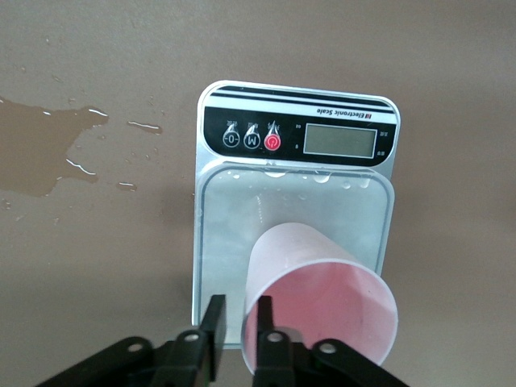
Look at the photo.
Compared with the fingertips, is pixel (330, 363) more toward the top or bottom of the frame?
bottom
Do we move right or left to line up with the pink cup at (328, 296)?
right
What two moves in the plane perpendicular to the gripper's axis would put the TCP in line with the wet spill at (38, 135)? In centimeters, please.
left: 15.0 cm / up: 10.1 cm
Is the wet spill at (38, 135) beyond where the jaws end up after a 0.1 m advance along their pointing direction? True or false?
false
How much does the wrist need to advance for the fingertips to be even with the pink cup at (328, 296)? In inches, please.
about 2.6 in
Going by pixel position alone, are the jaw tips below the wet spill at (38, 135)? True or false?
true
